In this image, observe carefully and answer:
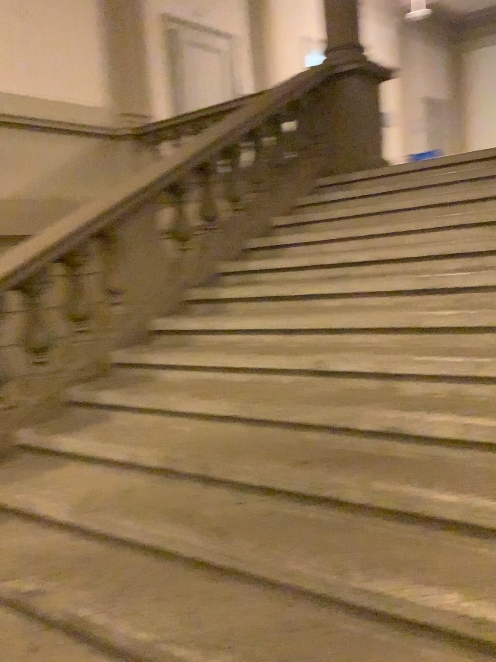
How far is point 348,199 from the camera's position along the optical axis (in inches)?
189

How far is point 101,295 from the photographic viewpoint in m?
4.03

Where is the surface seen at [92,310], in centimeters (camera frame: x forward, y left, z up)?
(395, 91, 12)

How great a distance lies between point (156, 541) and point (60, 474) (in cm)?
81

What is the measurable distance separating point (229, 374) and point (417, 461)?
1.19m

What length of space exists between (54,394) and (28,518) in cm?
99

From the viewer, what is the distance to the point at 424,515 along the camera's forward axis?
210 cm

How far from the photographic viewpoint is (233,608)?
2023mm

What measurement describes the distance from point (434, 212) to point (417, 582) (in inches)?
104

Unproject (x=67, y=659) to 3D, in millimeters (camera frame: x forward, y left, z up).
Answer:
(2062, 560, -1014)

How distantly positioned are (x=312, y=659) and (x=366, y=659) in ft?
0.46

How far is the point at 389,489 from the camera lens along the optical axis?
219 centimetres

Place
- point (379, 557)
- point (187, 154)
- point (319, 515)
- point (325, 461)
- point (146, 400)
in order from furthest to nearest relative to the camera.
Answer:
point (187, 154) > point (146, 400) > point (325, 461) > point (319, 515) > point (379, 557)

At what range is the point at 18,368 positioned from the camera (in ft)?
11.8

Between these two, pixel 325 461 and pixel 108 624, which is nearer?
pixel 108 624

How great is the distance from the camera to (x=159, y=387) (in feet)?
11.0

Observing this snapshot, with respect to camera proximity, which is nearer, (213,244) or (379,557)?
(379,557)

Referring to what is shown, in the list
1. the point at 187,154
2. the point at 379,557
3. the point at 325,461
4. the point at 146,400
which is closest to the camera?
the point at 379,557

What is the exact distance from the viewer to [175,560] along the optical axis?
2.26 meters

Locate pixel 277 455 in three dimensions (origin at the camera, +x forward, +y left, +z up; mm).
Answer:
(2598, -113, -475)

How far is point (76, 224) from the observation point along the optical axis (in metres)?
3.77

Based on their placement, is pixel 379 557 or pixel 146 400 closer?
pixel 379 557

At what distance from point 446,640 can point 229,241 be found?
134 inches
